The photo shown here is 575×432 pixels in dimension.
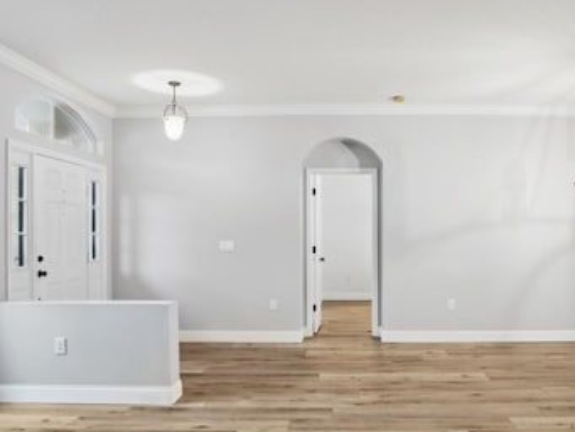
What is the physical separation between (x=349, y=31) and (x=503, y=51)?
1.31 meters

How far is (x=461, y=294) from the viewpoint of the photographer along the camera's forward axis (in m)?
5.31

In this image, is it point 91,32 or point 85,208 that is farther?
point 85,208

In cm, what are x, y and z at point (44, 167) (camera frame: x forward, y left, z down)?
(474, 219, -42)

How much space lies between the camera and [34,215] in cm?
456

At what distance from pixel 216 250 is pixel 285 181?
116 centimetres

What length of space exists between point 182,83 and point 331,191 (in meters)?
4.91

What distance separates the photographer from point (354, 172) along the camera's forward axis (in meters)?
5.87

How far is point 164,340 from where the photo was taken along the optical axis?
144 inches

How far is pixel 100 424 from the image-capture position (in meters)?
3.29

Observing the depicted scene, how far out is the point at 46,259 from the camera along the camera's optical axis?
473cm

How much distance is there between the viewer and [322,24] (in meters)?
3.47

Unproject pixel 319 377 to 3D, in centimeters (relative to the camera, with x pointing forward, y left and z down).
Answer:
(416, -31, 145)

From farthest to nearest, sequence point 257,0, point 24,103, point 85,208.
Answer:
point 85,208
point 24,103
point 257,0

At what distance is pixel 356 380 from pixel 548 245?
9.74ft

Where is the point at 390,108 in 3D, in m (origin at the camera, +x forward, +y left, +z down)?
(5.47, -1.22, -1.23)

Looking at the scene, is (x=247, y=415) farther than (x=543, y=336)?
No

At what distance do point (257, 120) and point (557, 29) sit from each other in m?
3.37

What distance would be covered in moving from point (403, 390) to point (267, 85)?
10.5 feet

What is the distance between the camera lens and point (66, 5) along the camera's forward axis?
136 inches

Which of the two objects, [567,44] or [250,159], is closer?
[567,44]

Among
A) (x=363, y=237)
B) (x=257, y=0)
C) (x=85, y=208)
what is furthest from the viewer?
(x=363, y=237)

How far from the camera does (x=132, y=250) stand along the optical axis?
5890 mm
